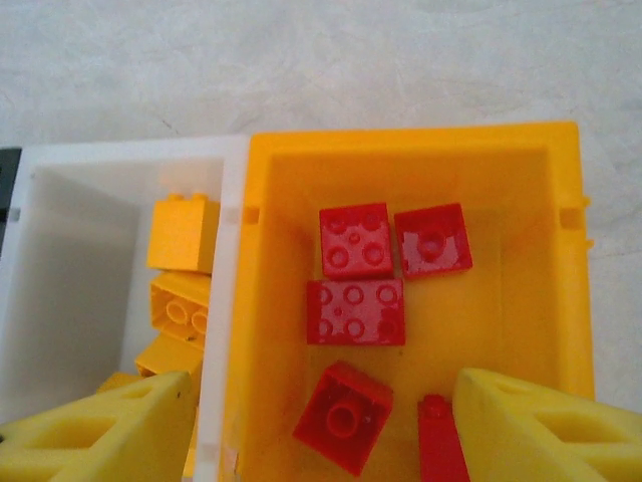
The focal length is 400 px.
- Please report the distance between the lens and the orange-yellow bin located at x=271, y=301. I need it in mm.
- 159mm
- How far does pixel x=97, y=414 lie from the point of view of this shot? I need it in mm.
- 70mm
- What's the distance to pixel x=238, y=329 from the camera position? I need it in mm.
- 147mm
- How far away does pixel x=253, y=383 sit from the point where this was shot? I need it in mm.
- 144mm
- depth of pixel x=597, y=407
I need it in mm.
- 70mm
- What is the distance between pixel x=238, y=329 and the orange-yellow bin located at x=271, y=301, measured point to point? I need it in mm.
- 18mm
